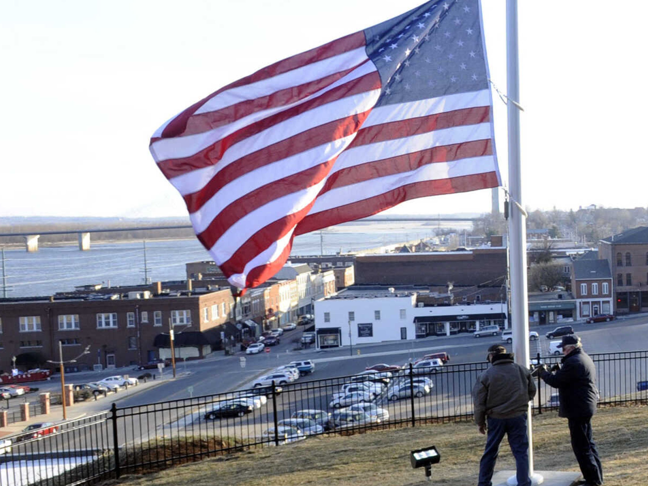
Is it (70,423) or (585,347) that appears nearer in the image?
(70,423)

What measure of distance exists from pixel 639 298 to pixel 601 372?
1508 inches

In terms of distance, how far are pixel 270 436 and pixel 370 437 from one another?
4422mm

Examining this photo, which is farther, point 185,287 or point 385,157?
point 185,287

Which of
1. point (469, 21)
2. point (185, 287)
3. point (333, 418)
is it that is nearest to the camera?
point (469, 21)

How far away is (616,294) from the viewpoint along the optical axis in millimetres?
67032

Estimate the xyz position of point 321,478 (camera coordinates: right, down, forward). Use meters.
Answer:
(-0.04, 3.09, 9.73)

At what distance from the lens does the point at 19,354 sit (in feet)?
201

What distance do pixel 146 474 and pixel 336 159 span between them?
20.9ft

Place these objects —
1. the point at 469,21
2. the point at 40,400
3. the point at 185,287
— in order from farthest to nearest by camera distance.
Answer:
1. the point at 185,287
2. the point at 40,400
3. the point at 469,21

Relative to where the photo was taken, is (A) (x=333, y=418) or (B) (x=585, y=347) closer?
(A) (x=333, y=418)

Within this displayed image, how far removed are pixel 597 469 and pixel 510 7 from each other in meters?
4.42

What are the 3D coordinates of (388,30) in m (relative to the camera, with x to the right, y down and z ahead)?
(0.67, -2.23, 7.75)

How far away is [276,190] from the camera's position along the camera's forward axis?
7637 millimetres

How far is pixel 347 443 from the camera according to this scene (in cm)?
1205

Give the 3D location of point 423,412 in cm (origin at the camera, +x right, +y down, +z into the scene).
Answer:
(264, 451, 1959)

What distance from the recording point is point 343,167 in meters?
7.93

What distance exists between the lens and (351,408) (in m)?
18.5

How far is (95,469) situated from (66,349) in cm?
5262

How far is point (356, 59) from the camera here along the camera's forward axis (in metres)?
7.71

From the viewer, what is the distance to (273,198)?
765cm

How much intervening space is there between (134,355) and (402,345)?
22144mm

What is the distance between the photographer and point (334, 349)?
5903 cm
